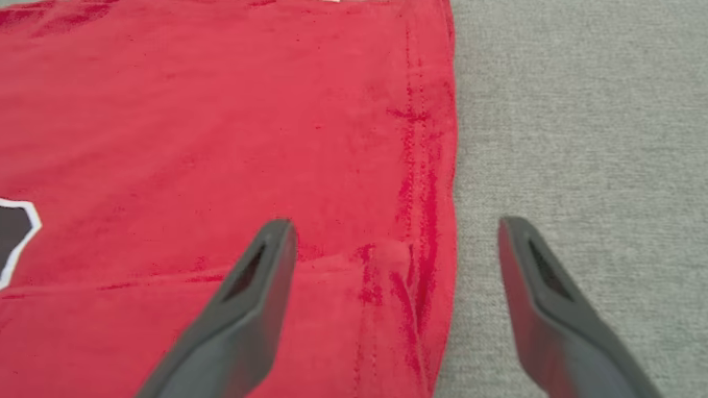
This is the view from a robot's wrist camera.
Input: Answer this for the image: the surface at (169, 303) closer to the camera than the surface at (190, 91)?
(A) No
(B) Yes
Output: B
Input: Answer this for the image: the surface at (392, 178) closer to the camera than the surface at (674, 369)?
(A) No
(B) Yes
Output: A
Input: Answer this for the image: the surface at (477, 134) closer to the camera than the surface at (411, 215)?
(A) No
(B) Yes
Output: A
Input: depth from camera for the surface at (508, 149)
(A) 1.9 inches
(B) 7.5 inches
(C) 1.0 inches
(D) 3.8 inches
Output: B
